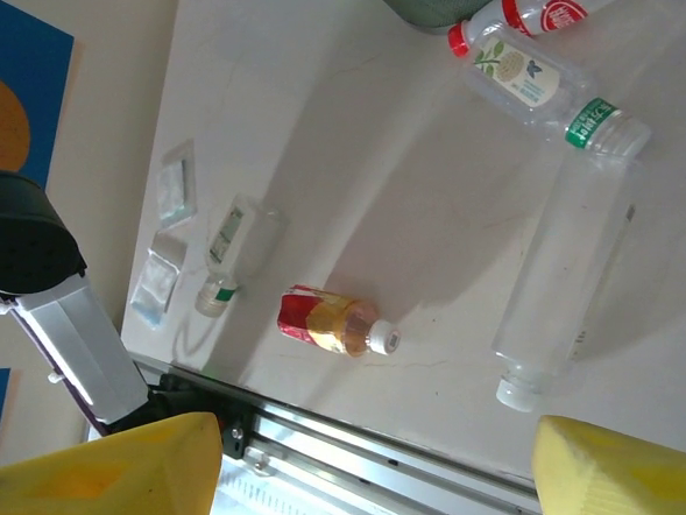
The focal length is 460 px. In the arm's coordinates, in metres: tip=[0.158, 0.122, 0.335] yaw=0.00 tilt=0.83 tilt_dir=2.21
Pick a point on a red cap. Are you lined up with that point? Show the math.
Red cap: pixel (457, 40)
Where the gripper would land, going straight down: (599, 374)
Error right in the picture ≈ -0.099 m
Error up in the picture ≈ 0.317 m
Picture right, in the arm's axes = (cos(yaw), sin(yaw)) = (cos(0.00), sin(0.00)) = (1.000, 0.000)
Picture up, in the arm's axes = (-sin(yaw), cos(yaw)) = (0.000, 1.000)
Move = error right × picture right + error up × picture up = -0.099 × (1.000, 0.000) + 0.317 × (0.000, 1.000) = (-0.099, 0.317) m
Goal = tip + move = (0.158, 0.122) + (-0.099, 0.317) = (0.059, 0.439) m
Distance to move = √((-0.099)² + 0.317²) = 0.332 m
Lined up (within 0.02 m)? 0.332 ≥ 0.02, so no
